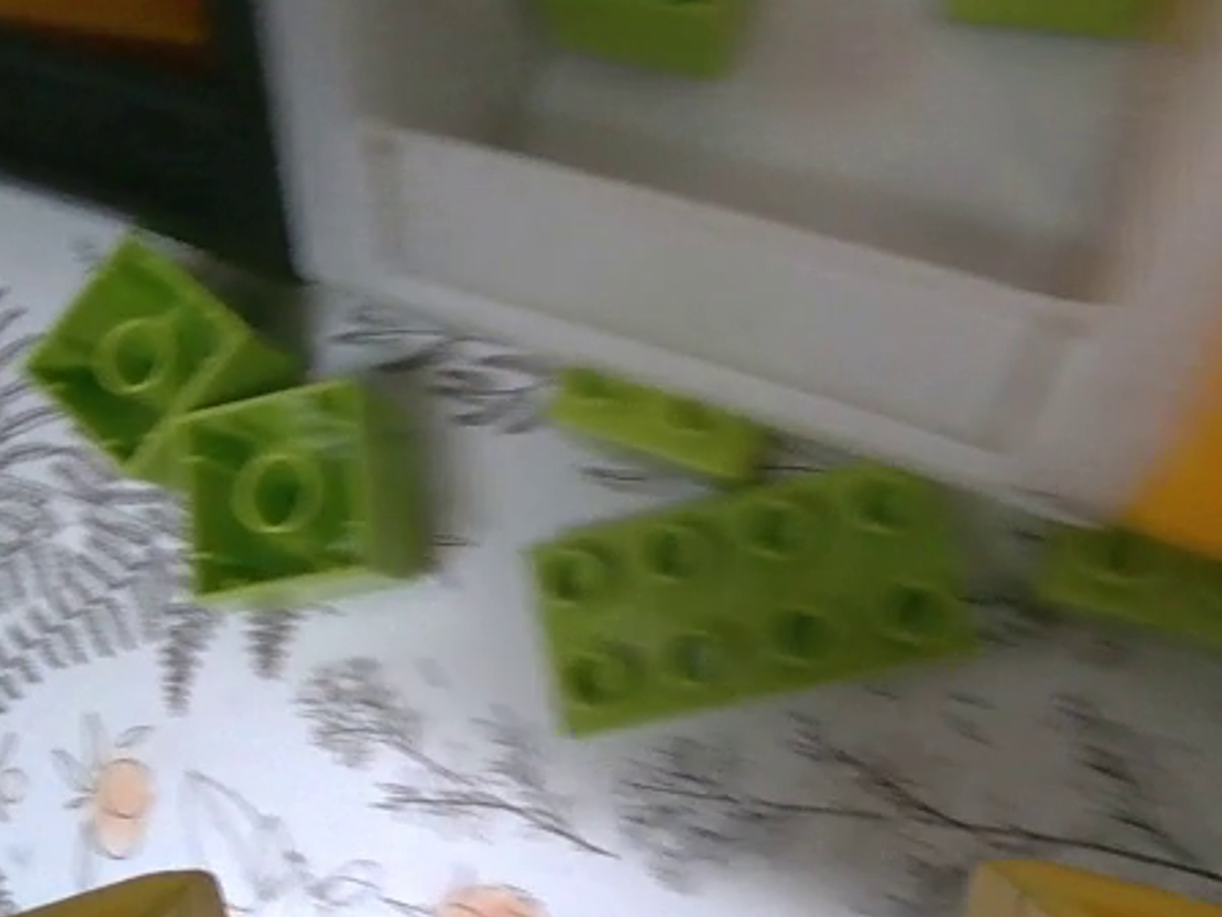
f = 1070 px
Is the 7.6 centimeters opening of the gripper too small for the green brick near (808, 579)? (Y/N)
N.
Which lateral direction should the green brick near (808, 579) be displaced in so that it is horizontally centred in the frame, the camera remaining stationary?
left
